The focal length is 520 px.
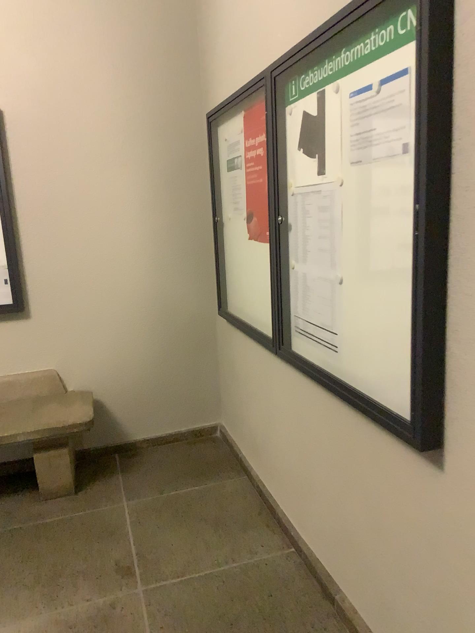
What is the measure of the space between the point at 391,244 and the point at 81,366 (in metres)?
2.31

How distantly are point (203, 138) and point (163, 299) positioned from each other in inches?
39.2

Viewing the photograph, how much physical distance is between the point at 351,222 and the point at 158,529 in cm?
175

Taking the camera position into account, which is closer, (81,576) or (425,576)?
(425,576)

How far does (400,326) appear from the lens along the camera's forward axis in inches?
55.0

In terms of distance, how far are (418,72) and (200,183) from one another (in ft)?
6.91

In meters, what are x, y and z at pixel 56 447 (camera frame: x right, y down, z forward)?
(-0.95, 0.73, 2.78)

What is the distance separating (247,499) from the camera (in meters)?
2.71

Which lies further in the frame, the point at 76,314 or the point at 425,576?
the point at 76,314

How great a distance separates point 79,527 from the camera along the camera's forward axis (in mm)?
2553

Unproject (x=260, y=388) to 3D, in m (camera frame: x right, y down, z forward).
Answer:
(0.12, 0.40, 2.65)

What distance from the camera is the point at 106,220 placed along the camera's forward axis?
10.2ft

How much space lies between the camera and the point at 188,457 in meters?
3.20

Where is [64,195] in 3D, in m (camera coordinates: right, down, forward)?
(-0.98, -0.65, 3.00)

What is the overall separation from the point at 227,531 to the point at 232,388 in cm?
89

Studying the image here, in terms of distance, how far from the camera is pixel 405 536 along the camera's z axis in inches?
58.4

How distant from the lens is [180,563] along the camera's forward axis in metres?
2.24

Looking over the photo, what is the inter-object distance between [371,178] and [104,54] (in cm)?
213

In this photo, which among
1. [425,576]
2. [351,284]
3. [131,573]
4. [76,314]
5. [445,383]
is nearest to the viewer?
[445,383]

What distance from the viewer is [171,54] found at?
9.96 ft

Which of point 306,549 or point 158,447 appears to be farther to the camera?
point 158,447

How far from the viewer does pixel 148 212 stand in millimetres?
3156

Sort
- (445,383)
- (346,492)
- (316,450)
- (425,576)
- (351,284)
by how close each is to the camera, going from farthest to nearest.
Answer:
(316,450)
(346,492)
(351,284)
(425,576)
(445,383)
